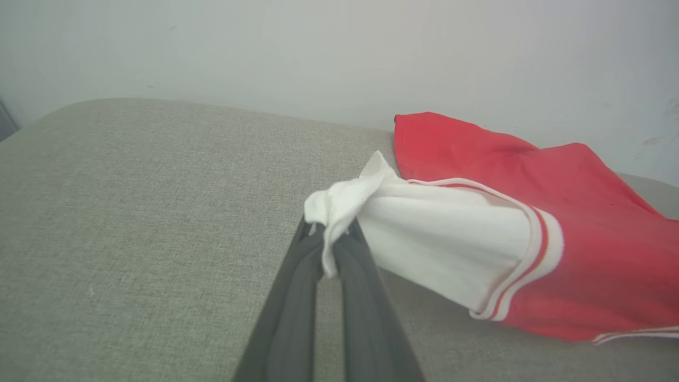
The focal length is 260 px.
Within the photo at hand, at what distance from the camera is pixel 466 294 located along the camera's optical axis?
126 millimetres

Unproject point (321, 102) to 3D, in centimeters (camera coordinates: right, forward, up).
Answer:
(-3.1, 51.0, 15.6)

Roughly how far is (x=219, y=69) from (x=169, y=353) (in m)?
0.467

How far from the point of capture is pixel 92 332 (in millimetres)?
135

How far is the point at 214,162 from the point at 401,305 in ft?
0.688

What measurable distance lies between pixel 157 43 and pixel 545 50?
27.28 inches

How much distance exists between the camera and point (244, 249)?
0.187 meters

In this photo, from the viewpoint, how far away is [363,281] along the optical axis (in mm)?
68

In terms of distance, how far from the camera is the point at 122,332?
5.42 inches

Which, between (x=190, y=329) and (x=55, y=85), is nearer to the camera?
(x=190, y=329)

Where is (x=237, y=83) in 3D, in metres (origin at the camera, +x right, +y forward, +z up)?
(-0.188, 0.486, 0.187)

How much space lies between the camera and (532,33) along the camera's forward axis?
435 millimetres

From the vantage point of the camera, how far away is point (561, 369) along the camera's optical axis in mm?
159

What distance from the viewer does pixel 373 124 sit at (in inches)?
21.22

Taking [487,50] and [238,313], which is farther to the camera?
[487,50]

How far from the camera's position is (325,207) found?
9.1cm

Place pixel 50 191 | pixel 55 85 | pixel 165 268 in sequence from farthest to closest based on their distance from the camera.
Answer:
1. pixel 55 85
2. pixel 50 191
3. pixel 165 268

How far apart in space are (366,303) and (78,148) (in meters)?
0.322

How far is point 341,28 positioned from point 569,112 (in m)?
0.504

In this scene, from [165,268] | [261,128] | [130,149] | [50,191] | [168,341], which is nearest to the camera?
[168,341]

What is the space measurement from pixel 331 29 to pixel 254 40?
133 millimetres

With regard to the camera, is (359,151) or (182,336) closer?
(182,336)

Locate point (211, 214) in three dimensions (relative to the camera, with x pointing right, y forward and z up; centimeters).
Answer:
(-10.0, 20.6, -2.6)
